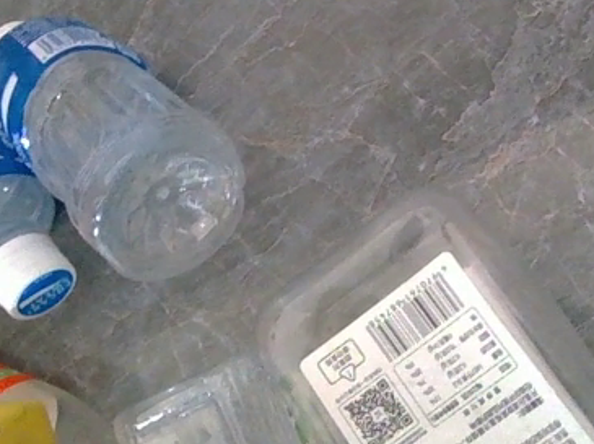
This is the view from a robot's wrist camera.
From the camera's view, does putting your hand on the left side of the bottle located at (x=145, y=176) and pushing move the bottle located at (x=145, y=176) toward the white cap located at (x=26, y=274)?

no

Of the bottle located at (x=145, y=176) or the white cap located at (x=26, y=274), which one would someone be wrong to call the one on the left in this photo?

the bottle

